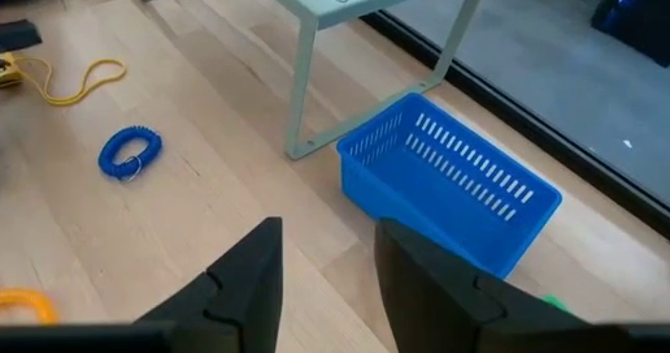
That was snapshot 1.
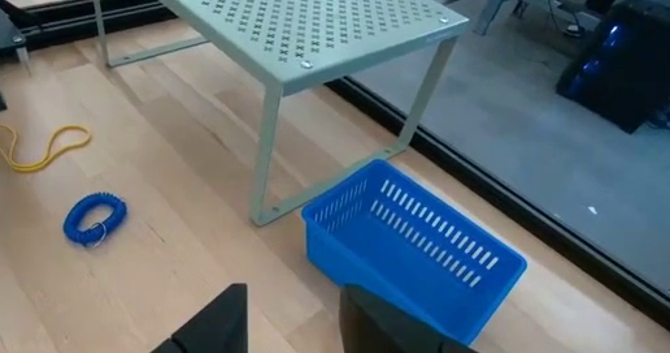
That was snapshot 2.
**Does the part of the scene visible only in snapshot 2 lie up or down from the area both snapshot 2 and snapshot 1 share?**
up

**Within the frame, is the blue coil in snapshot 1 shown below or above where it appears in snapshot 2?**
above

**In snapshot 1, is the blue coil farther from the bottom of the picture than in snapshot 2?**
yes

